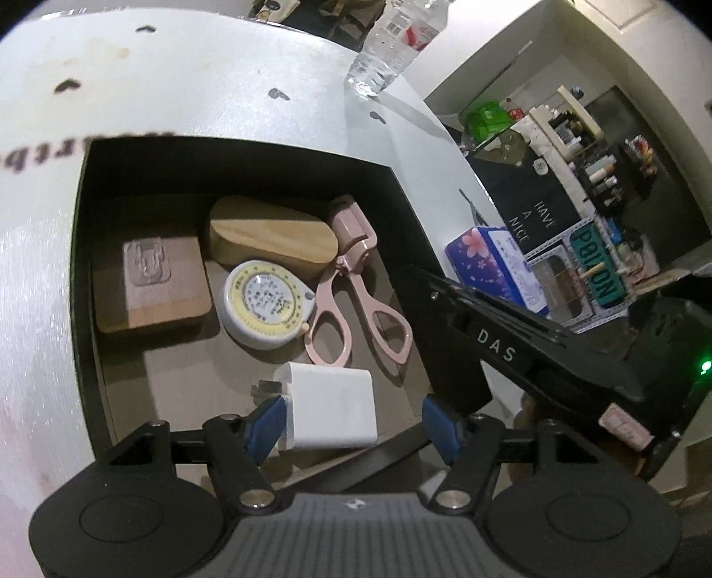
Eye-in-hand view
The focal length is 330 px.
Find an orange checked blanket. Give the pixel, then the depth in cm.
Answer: The camera can't see the orange checked blanket from here.
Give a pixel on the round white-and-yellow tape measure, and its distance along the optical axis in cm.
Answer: (265, 305), 17.9cm
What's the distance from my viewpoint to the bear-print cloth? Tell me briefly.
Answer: I don't see any bear-print cloth in this image.
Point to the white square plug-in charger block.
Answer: (329, 407)
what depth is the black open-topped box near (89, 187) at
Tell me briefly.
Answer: The depth is 11.2cm.
